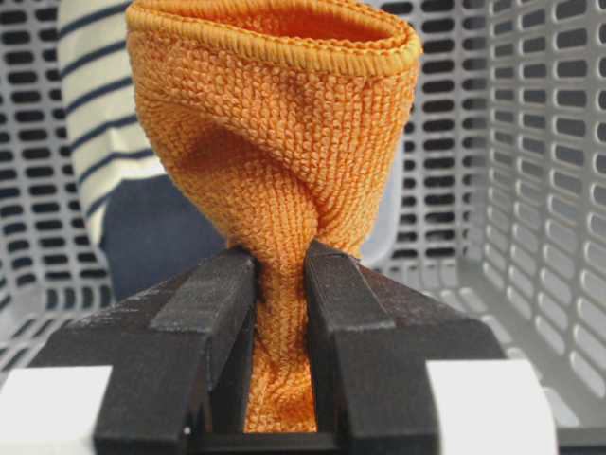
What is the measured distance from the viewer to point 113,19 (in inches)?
12.43

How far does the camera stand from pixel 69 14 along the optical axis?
32.2 centimetres

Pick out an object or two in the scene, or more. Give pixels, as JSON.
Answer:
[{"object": "orange cloth", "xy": [275, 181]}]

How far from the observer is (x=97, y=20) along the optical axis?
318 millimetres

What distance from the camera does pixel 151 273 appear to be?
0.36 m
